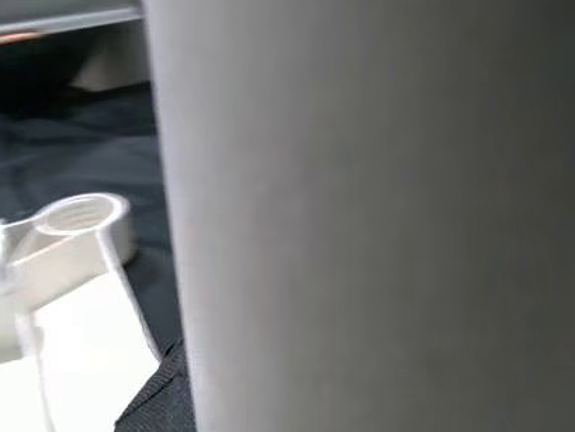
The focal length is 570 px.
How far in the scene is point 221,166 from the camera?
4.8cm

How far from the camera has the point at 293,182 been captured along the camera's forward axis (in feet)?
0.148

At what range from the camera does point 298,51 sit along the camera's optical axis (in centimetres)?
4.2

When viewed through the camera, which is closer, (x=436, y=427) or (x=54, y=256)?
(x=436, y=427)

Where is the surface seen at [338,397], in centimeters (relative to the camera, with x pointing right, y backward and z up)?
(0.5, -5.1, -1.6)

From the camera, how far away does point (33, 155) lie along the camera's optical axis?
1.577 ft

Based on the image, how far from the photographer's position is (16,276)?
266 mm

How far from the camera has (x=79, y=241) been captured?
284mm

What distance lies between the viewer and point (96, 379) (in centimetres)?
24.3

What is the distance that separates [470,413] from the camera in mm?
49

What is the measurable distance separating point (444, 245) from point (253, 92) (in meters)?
0.019

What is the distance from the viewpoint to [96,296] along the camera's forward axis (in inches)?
11.23

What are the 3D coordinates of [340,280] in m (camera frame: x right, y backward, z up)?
(0.004, -0.047, -0.005)

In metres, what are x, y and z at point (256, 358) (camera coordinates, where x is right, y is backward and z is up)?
(-0.003, -0.053, -0.013)

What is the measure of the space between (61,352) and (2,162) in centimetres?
27.2

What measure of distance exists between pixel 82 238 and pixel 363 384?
0.849 feet

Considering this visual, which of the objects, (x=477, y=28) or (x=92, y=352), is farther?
(x=92, y=352)

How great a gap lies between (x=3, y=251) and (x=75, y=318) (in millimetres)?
45

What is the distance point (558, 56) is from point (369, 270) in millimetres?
21

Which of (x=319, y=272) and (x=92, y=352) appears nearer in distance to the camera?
(x=319, y=272)
